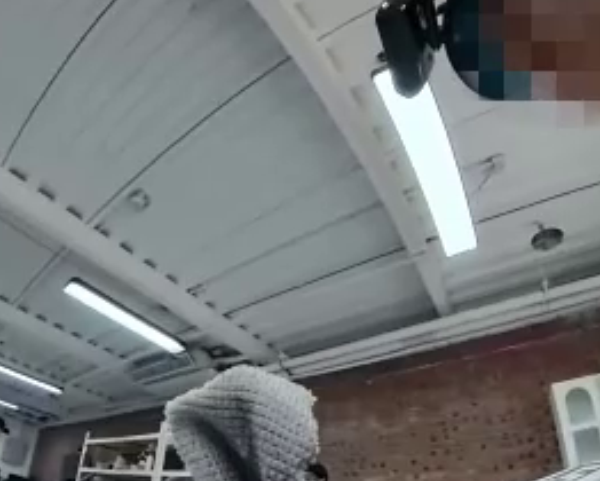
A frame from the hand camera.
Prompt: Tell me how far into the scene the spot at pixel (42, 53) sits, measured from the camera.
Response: Approximately 1.553 m.

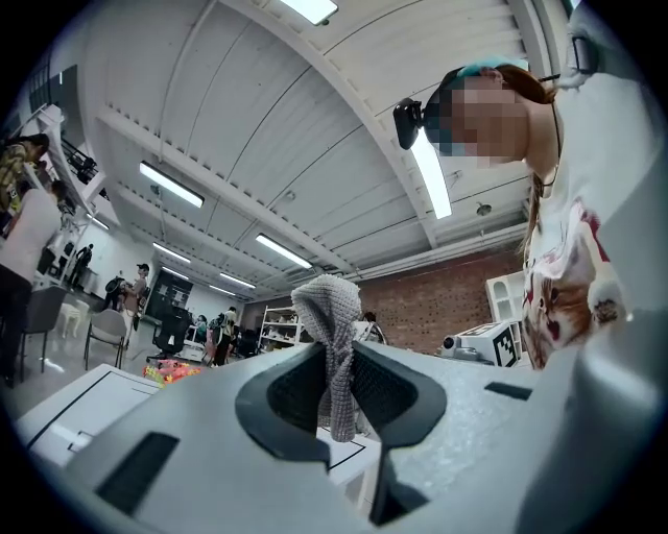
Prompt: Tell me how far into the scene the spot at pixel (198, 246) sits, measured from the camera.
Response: Approximately 3.742 m.

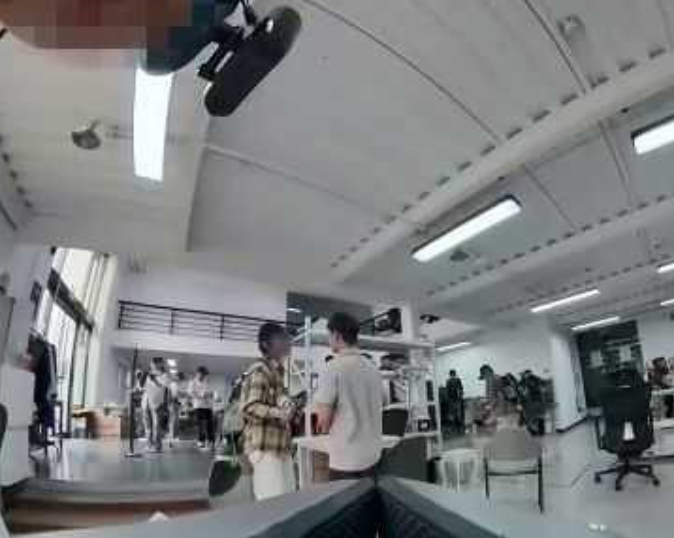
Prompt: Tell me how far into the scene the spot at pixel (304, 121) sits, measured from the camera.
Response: Approximately 2.056 m.

